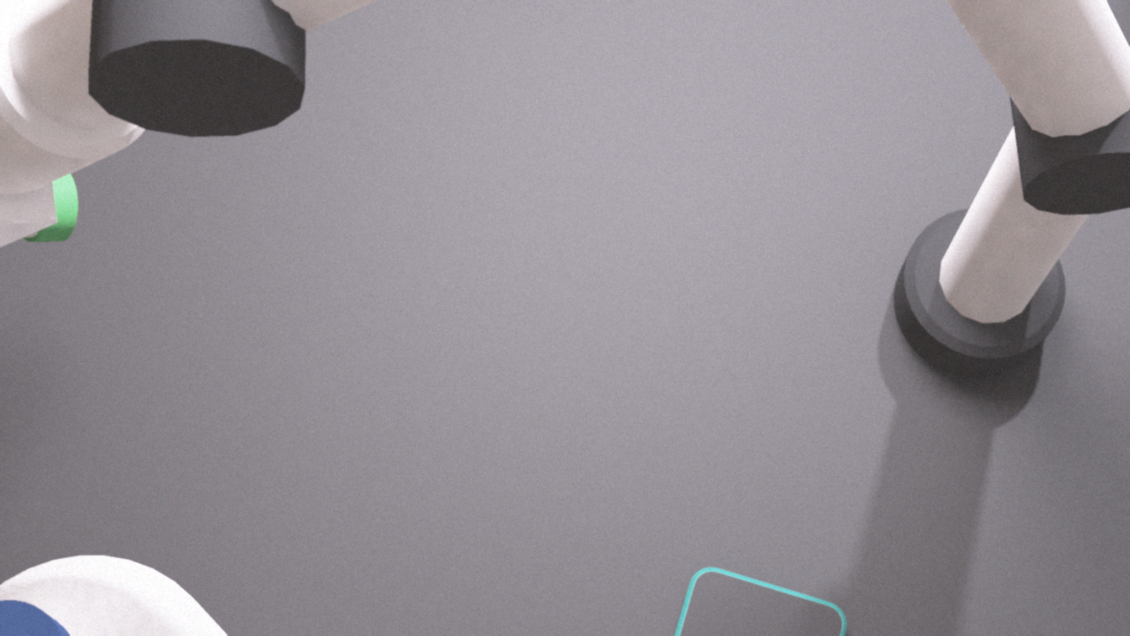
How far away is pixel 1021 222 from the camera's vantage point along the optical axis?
0.70 meters

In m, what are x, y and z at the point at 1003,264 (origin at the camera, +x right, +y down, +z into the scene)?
(0.174, -0.021, 0.735)

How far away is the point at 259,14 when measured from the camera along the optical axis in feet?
1.46

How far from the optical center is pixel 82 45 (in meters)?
0.48

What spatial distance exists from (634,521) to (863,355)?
0.13 meters

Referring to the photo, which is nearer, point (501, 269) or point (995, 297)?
point (995, 297)

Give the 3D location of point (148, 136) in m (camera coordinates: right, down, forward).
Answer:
(-0.194, -0.084, 0.859)

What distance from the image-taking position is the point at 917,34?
2.887ft

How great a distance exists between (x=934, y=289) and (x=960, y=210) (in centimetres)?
4.1

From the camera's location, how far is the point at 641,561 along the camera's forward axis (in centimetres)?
79.2

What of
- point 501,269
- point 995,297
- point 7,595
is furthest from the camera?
point 501,269

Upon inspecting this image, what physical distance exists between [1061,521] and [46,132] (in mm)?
480

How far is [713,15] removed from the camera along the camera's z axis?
883 millimetres

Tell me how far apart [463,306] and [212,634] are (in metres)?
0.31

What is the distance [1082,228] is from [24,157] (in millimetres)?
507

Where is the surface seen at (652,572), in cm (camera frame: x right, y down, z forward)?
(3.8, 10.9, 79.0)

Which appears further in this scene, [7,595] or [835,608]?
[835,608]

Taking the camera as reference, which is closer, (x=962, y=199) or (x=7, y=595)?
(x=7, y=595)

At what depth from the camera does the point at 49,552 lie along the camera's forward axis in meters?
0.79

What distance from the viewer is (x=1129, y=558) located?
0.79 m

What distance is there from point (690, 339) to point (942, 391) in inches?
4.47

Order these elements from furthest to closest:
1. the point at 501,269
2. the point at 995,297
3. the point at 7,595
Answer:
the point at 501,269 → the point at 995,297 → the point at 7,595

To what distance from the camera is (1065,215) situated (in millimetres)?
684
